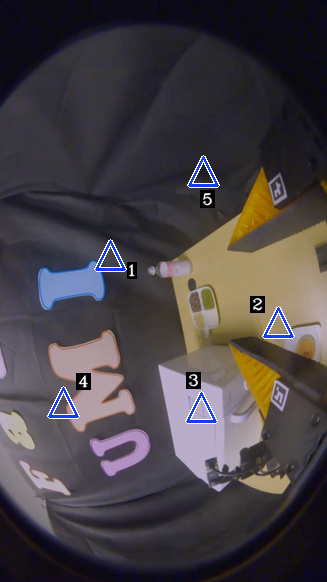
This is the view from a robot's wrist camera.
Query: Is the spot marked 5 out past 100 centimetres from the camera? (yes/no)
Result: no
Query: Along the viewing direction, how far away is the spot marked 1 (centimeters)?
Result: approximately 69.2 centimetres
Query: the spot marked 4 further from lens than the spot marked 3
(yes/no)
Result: yes
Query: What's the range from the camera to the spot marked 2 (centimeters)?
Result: approximately 39.3 centimetres
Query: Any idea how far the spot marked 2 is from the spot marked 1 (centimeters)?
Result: approximately 70.9 centimetres
